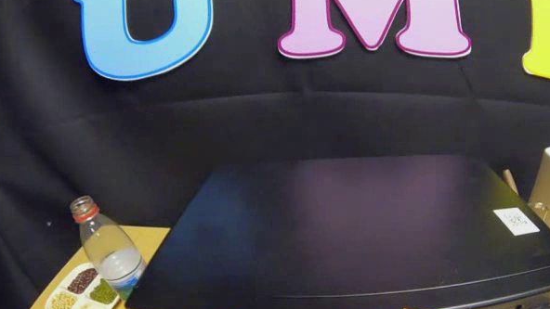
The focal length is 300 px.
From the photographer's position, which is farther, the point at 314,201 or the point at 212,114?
the point at 212,114

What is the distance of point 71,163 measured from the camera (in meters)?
0.62

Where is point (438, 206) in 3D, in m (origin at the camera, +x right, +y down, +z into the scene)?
(0.131, 0.047, 0.213)

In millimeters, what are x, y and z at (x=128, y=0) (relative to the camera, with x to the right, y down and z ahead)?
(-308, -357, 462)

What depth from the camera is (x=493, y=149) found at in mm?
527

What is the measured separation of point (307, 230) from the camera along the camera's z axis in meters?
0.21

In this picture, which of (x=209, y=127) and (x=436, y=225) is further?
(x=209, y=127)

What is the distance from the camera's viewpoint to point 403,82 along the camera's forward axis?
19.89 inches

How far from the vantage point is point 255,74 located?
0.52 m

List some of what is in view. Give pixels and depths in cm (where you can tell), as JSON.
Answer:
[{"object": "toaster oven", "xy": [363, 235], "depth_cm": 19.5}, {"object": "white divided dish", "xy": [80, 300]}, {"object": "clear plastic bottle", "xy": [111, 246]}, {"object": "small white label", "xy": [515, 220]}]

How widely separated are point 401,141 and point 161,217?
57.1cm

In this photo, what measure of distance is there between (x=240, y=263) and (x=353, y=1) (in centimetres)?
49.8

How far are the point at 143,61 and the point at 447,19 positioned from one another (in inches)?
22.85

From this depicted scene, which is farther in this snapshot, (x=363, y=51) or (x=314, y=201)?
(x=363, y=51)

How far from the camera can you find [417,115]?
526 mm

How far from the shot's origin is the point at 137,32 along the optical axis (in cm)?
49.5

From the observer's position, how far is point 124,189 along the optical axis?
25.40 inches

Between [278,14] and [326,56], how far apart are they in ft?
0.41
